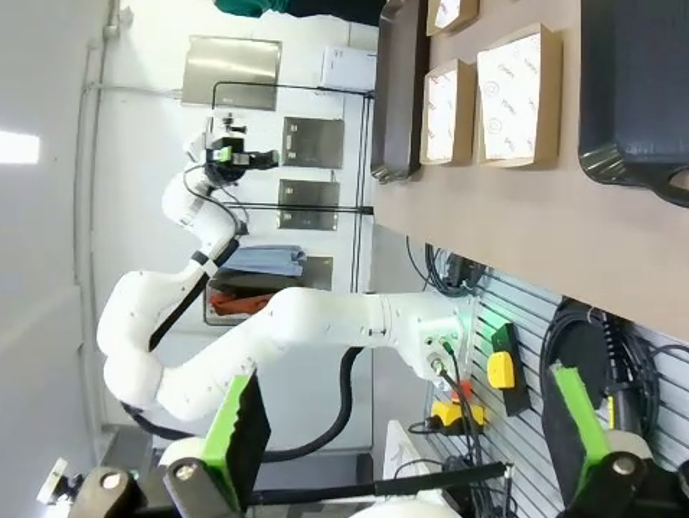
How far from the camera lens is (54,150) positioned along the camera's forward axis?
10.561ft

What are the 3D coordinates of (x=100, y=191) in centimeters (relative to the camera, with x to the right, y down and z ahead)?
(-208.1, -55.0, 409.5)

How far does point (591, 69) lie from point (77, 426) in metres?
4.357

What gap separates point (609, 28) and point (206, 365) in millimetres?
806

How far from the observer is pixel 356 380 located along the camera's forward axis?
14.873 feet

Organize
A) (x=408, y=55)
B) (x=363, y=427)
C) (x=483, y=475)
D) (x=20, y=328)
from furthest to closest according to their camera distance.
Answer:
(x=363, y=427) → (x=20, y=328) → (x=408, y=55) → (x=483, y=475)

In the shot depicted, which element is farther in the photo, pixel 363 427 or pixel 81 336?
pixel 363 427

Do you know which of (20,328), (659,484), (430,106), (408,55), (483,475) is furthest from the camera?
(20,328)

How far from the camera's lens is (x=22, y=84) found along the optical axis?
2.579 meters

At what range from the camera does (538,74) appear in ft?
1.552

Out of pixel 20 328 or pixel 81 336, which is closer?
pixel 20 328

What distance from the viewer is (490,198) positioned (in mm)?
620

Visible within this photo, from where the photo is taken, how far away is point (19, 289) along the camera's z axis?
2.802 metres

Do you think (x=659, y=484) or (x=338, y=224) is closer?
(x=659, y=484)

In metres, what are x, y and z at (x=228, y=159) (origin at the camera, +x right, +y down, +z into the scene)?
(-0.228, -0.191, 0.991)

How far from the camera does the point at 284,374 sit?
4.443 metres

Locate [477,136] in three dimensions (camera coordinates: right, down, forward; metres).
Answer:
(0.176, -0.163, 0.666)

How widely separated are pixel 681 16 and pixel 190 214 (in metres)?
0.955

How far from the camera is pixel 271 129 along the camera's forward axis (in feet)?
14.022

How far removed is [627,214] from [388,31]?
84.9 centimetres

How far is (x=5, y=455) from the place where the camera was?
7.991 ft

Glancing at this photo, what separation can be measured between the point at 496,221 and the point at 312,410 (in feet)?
13.722

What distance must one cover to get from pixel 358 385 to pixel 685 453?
13.756ft
